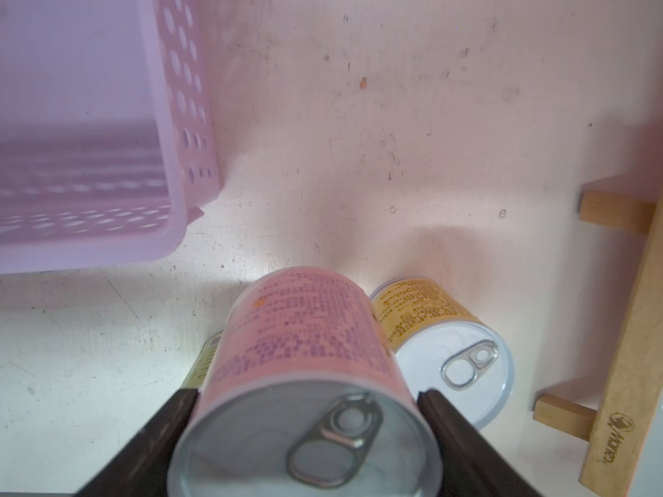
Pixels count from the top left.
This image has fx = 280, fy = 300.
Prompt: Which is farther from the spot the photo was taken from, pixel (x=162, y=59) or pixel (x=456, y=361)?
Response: pixel (x=456, y=361)

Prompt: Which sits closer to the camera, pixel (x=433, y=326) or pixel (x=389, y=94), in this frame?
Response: pixel (x=433, y=326)

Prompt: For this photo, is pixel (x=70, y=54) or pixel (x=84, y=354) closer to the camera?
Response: pixel (x=70, y=54)

